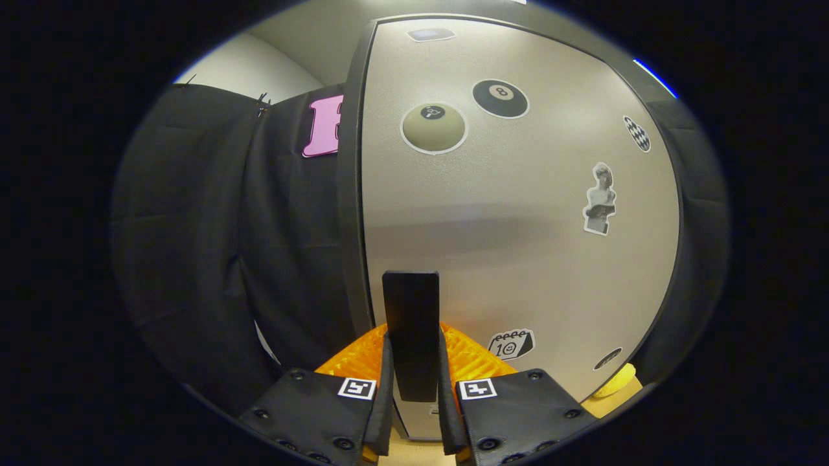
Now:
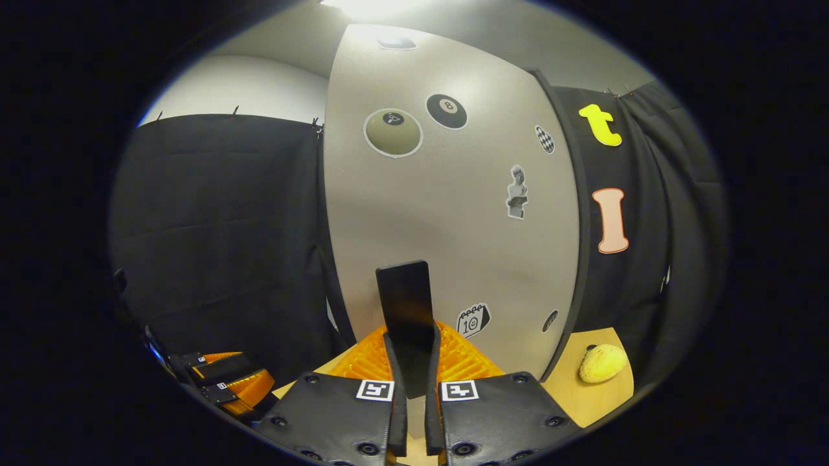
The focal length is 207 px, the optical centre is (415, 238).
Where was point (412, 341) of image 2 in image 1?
moved
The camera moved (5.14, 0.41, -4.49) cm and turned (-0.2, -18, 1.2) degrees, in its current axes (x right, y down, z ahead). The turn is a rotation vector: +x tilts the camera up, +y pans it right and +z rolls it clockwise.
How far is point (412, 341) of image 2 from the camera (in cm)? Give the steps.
In image 1: it moved, so can't triangulate
Depth by eye ≈ 12.5 cm
